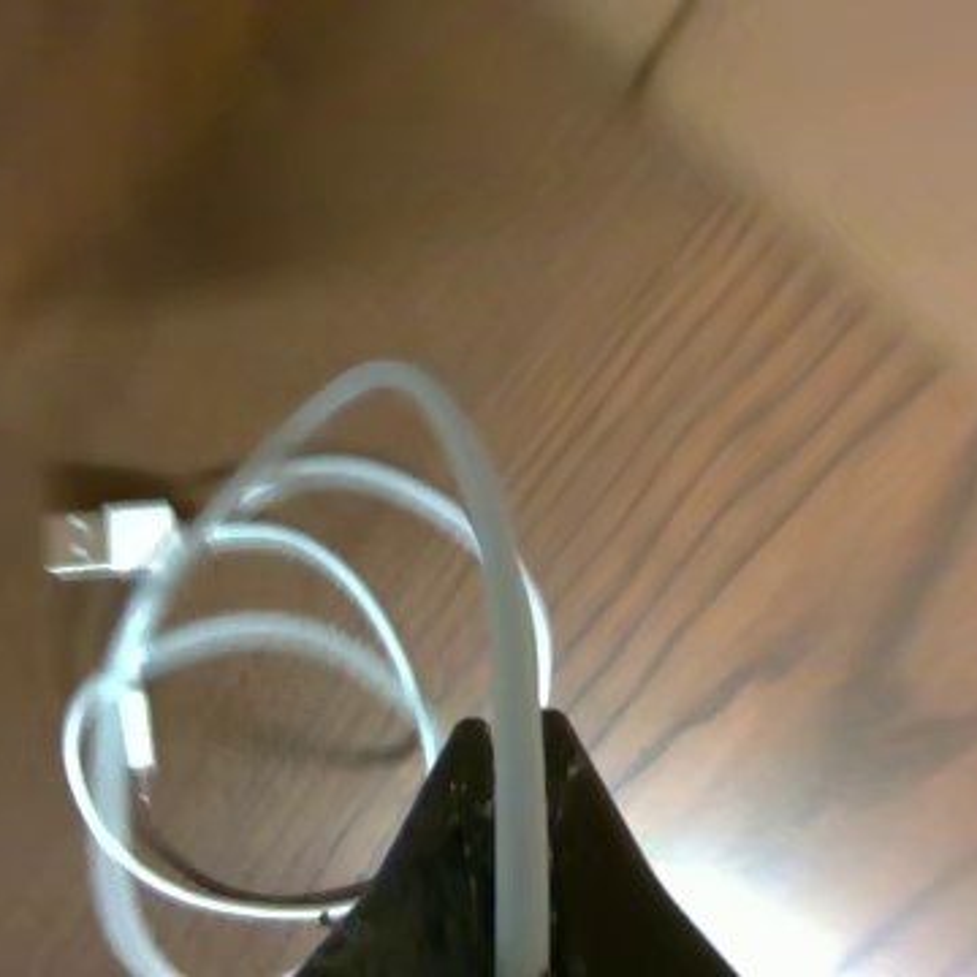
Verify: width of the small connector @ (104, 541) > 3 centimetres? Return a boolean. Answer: false
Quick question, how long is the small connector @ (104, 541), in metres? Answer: 0.030 metres
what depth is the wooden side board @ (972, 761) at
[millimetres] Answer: 228 millimetres
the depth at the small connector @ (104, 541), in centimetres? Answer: 20.4 centimetres
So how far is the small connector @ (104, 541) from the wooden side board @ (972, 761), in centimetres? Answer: 22.5 centimetres
